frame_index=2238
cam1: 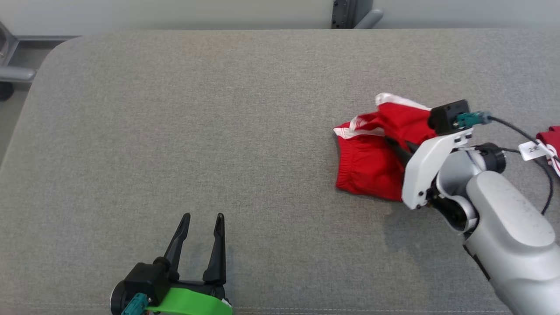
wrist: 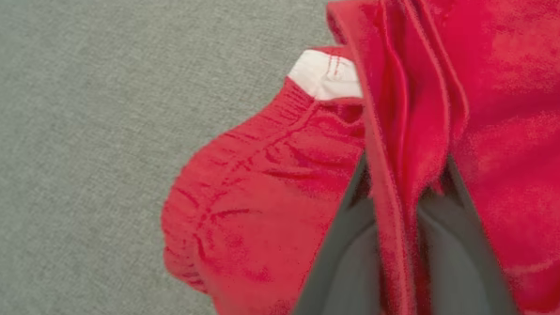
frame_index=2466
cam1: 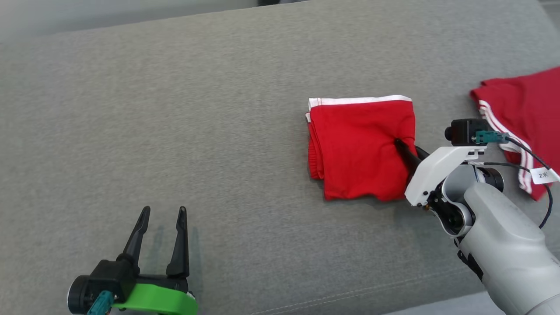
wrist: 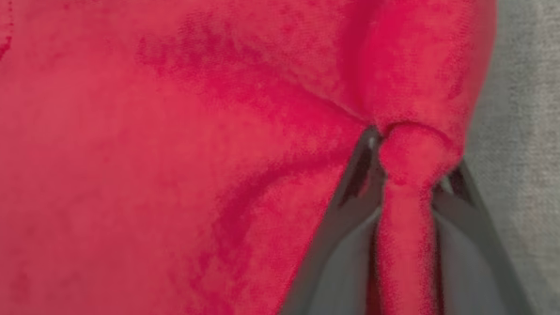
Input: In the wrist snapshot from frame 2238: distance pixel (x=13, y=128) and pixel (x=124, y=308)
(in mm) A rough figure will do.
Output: roughly 125 millimetres
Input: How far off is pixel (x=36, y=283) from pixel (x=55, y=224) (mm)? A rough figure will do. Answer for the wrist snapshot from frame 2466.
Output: roughly 18 millimetres
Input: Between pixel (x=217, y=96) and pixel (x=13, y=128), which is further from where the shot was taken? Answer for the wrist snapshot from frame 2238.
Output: pixel (x=13, y=128)
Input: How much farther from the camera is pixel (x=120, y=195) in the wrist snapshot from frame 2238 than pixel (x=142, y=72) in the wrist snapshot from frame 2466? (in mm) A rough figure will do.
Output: 68 millimetres
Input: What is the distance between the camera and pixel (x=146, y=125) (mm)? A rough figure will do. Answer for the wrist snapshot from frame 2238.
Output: roughly 238 millimetres
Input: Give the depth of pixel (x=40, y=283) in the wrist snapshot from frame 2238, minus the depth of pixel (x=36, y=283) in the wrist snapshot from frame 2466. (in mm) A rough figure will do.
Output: 68 millimetres
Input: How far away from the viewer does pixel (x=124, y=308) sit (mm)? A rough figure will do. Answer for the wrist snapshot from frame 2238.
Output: roughly 210 millimetres
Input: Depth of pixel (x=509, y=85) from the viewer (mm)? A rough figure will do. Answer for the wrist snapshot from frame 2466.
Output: roughly 109 millimetres
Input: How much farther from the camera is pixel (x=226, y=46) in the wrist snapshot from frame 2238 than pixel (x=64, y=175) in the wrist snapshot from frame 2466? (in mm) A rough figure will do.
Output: 68 millimetres
